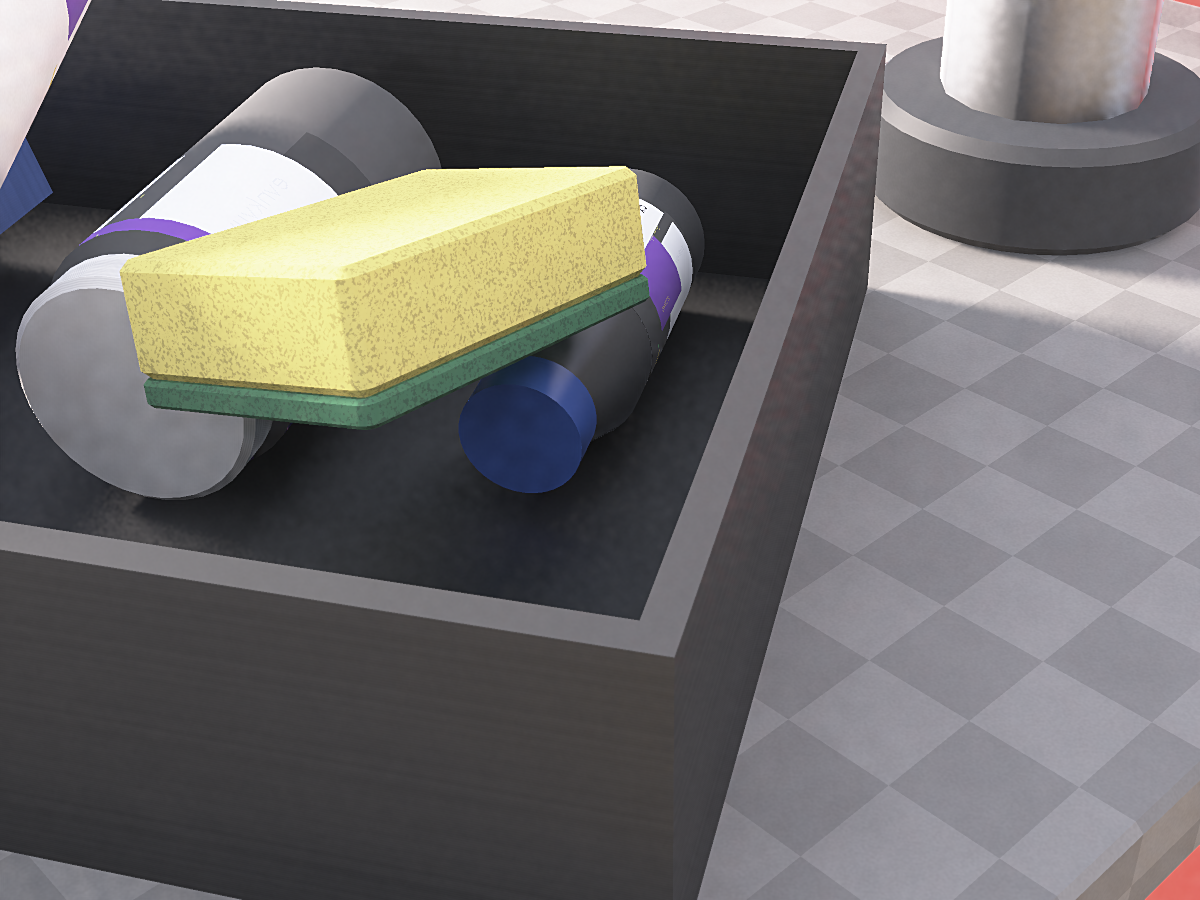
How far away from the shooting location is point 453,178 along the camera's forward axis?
0.385m

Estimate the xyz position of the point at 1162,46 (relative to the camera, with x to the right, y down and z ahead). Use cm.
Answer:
(22.2, -15.9, 65.2)

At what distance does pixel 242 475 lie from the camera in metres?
0.411

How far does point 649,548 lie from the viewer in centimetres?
38.3

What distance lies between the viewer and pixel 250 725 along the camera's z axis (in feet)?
0.902

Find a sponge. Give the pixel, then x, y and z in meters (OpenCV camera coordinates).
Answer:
(385, 293), at (-0.040, -0.029, 0.305)

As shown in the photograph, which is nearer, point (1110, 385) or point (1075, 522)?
point (1075, 522)

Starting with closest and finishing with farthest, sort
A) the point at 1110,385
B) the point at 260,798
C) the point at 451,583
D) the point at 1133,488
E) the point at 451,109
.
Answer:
the point at 260,798 < the point at 451,583 < the point at 1133,488 < the point at 1110,385 < the point at 451,109

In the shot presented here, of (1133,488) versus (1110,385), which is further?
(1110,385)

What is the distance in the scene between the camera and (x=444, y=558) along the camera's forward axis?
381 mm

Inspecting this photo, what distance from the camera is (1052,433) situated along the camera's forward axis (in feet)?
1.393

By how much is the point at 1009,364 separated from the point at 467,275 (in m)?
0.190

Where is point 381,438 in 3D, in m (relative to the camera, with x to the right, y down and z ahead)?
(-0.056, -0.003, 0.424)

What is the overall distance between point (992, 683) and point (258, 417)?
0.161 meters

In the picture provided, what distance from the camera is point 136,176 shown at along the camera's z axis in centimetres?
53.0

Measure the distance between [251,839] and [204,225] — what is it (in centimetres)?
15.5

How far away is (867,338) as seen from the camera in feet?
1.531

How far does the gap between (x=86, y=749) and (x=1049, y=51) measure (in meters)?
0.346
